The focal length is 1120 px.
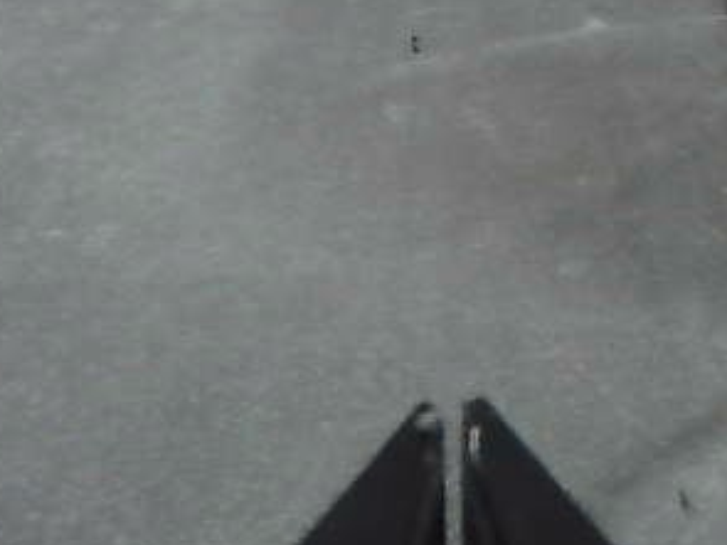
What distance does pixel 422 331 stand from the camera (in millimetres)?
321

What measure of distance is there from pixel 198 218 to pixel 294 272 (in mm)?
48

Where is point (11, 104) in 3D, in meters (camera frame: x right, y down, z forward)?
(-0.140, -0.067, 0.455)

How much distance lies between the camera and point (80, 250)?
0.37 metres

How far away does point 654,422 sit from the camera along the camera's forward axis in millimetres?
284

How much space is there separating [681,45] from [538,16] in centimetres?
6.6

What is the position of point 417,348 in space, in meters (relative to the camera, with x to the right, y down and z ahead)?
(0.015, 0.021, 0.316)

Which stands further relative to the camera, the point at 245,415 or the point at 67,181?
the point at 67,181

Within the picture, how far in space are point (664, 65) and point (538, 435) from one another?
206mm

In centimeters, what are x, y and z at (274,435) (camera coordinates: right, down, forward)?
(-2.2, 4.1, 29.5)

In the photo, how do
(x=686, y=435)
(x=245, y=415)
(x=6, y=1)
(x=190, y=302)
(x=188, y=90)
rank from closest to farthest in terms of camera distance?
(x=686, y=435), (x=245, y=415), (x=190, y=302), (x=188, y=90), (x=6, y=1)

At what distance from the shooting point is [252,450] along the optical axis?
0.29 meters

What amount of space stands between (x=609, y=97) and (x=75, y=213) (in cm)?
19.8

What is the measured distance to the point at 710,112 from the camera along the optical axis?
0.40 m

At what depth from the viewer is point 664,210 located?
0.35 metres

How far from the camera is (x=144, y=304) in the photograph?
0.34m

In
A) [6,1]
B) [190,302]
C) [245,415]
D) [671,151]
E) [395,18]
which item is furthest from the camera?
[6,1]

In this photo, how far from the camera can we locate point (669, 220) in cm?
35.1

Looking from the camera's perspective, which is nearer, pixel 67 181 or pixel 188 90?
pixel 67 181

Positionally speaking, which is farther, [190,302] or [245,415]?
[190,302]

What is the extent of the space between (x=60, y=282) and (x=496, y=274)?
5.29 inches

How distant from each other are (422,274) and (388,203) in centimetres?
4.2

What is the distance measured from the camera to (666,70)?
42.9 cm
